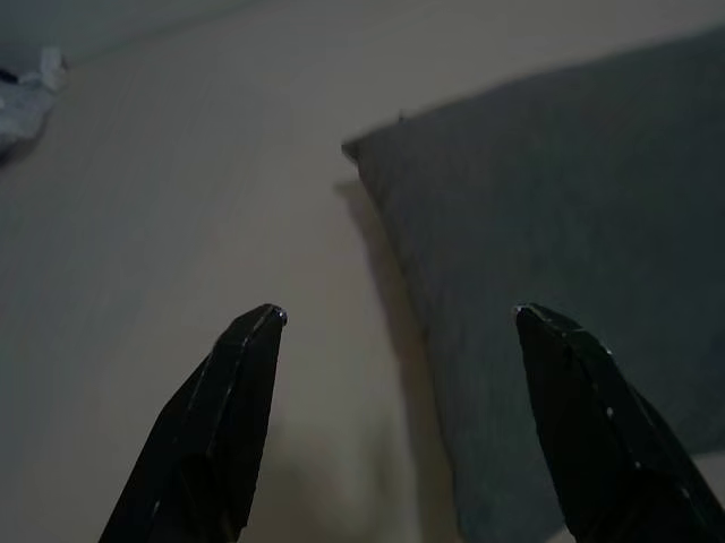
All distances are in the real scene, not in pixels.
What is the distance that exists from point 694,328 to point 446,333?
109 millimetres

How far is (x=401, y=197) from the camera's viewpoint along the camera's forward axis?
290mm

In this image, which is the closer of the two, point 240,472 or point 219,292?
point 240,472

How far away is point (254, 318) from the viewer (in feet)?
0.329

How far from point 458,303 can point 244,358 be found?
16.4 centimetres

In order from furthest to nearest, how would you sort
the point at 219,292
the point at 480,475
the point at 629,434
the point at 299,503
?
the point at 219,292
the point at 299,503
the point at 480,475
the point at 629,434

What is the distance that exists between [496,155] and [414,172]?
2.02 inches

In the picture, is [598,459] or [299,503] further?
[299,503]

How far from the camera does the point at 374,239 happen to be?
1.228 ft

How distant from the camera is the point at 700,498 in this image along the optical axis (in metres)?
0.062

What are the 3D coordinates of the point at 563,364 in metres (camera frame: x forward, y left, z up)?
(0.087, -0.037, -0.018)

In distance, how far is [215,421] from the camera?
0.233 ft

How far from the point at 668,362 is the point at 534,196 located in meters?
0.105

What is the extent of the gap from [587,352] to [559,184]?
0.630 feet

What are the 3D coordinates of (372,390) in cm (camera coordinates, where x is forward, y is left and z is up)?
(29.5, -0.3, -7.7)

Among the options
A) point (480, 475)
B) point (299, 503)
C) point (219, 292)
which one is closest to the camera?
point (480, 475)

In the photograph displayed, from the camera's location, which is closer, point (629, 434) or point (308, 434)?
point (629, 434)

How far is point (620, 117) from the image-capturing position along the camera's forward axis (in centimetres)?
27.2

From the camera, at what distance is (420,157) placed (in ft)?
0.972

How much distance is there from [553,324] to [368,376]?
21.7 cm

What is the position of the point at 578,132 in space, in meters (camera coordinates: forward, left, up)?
(0.270, -0.124, 0.081)

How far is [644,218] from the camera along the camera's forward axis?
0.765 feet

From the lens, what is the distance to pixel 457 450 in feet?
0.675
